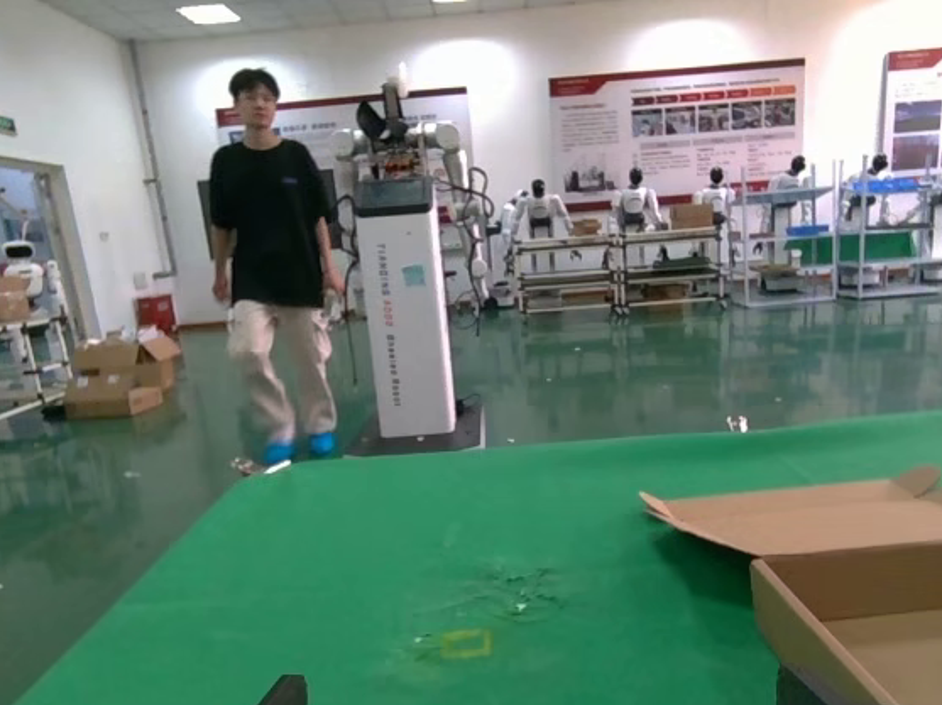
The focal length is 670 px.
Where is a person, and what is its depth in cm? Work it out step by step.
Position in the image: (273, 252)
Endpoints: (216, 276), (333, 257)
Size in pixels = √((333 − 216)² + (276 − 257)²) = 119 px
Actual size ≈ 50.2 cm
Distance from the camera = focal length × actual size / size in pixels = 670 × 50.2 / 119 = 282.6 cm
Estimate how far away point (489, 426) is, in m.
3.418
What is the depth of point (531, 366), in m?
4.399
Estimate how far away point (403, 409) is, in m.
3.038
